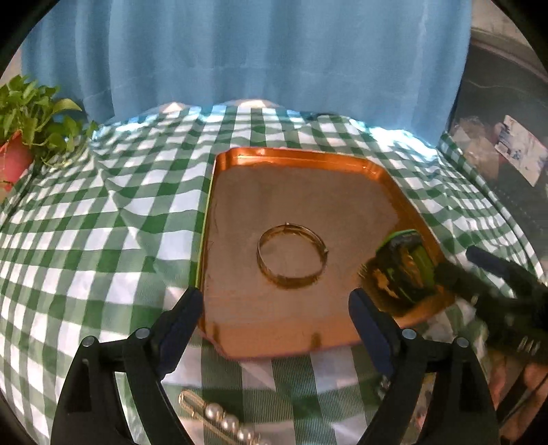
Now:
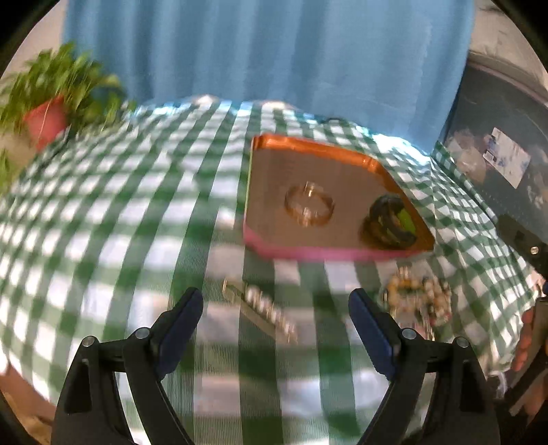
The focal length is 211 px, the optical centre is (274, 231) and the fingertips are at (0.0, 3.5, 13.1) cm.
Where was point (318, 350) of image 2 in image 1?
out of view
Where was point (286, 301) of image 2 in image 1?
[258, 417]
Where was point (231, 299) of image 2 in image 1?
[190, 415]
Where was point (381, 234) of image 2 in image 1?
[389, 289]
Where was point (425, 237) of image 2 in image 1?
[446, 286]
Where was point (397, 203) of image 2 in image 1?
[413, 241]
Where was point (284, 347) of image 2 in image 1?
out of view
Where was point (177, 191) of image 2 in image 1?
[122, 253]
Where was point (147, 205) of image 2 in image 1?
[92, 276]
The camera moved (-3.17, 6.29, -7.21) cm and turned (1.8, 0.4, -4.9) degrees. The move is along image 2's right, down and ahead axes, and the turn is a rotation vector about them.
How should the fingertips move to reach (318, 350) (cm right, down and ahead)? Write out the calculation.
In image 1: out of view, so can't triangulate
Depth ≈ 14.2 cm
Right of the camera ≈ 3.4 cm
Down from the camera ≈ 9.2 cm
Offset = (right, down, depth) − fingertips = (3.4, 9.2, 14.2) − (0.0, 3.5, 13.1) = (3.4, 5.7, 1.1) cm
Between the fingers? no
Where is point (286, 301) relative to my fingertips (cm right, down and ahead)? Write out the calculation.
In image 1: (258, 417)
Lens distortion: too large to triangulate
Depth ≈ 16.7 cm
Right of the camera ≈ 1.0 cm
Down from the camera ≈ 5.8 cm
Offset = (right, down, depth) − fingertips = (1.0, 5.8, 16.7) − (0.0, 3.5, 13.1) = (1.0, 2.3, 3.6) cm
Between the fingers? no
